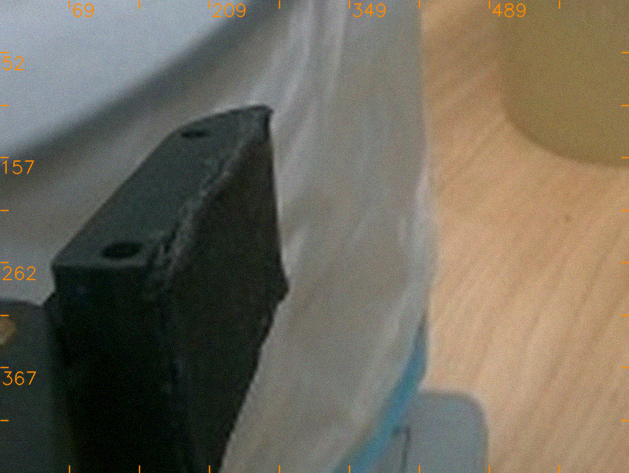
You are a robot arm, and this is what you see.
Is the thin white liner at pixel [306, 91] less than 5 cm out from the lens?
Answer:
Nope
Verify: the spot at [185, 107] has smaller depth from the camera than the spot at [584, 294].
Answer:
Yep
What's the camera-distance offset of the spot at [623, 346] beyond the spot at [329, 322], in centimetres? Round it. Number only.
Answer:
18
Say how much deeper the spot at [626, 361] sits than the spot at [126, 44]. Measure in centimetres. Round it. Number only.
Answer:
23
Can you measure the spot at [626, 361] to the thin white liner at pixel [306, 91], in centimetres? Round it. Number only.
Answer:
26
